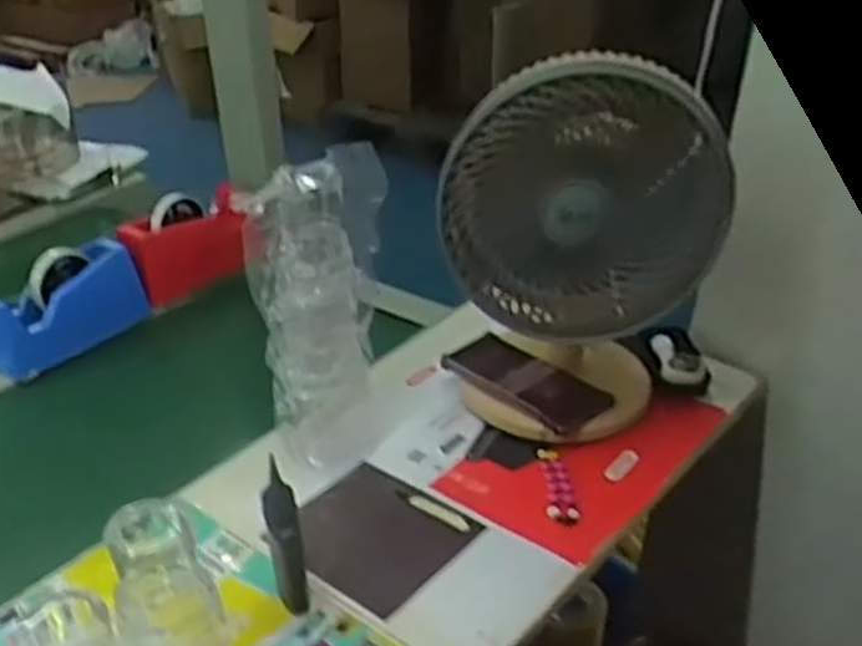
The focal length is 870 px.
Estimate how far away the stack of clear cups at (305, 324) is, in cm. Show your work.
Edge pixels: (335, 145), (316, 468)
Physical span ≈ 29.5 cm
Span in pixels = √((335 - 316)² + (468 - 145)²) = 324 px
Depth = focal length · physical span / span in pixels = 870 · 29.5 / 324 = 79.2 cm
